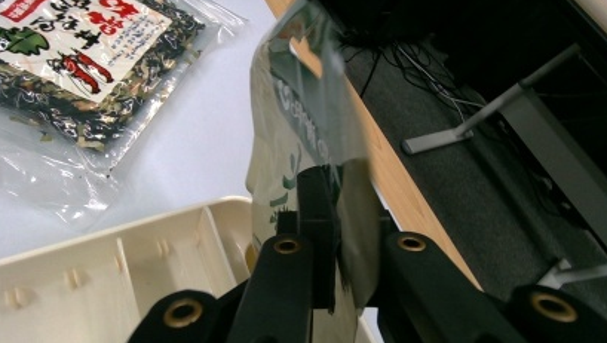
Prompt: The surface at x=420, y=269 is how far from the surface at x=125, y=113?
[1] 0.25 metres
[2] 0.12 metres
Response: 1

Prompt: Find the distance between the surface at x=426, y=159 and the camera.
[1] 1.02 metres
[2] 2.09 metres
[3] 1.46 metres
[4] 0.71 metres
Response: 3

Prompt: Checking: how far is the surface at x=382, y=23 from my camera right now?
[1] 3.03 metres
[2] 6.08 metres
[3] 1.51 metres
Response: 3

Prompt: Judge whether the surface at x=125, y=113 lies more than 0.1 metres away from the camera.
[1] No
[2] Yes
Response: 2

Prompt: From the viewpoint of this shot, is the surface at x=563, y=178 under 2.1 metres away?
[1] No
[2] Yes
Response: 2

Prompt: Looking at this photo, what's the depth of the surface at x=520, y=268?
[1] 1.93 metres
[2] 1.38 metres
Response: 2

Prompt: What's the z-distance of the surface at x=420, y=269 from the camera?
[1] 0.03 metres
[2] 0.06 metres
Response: 2

